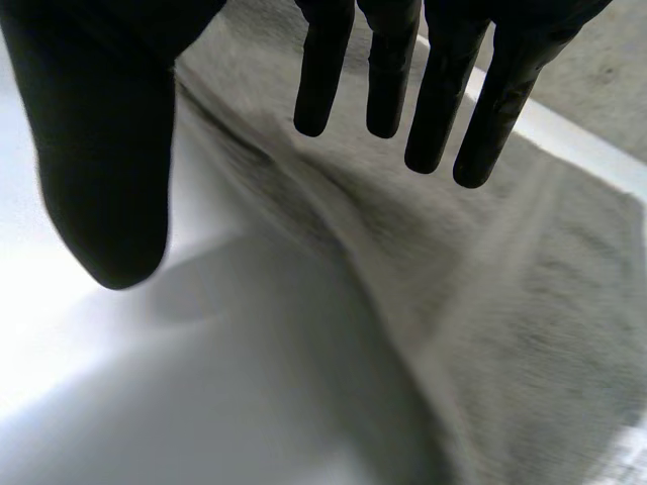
Quick one: depth of the point at (159, 459), in cm?
Roughly 20.4 centimeters.

I want to know how far the point at (151, 409) is from the camera. Answer in cm.
Roughly 21.6 centimeters.

Give an estimate of the distance between the point at (159, 459) and the point at (581, 157). Answer in cm.
Roughly 56.1 centimeters.

I'm wondering how far the point at (576, 70) is from the point at (633, 90). Answer in cm.
Roughly 7.7 centimeters.

Which of these is closer to the viewer: the point at (581, 157) or the point at (114, 457)?
The point at (114, 457).

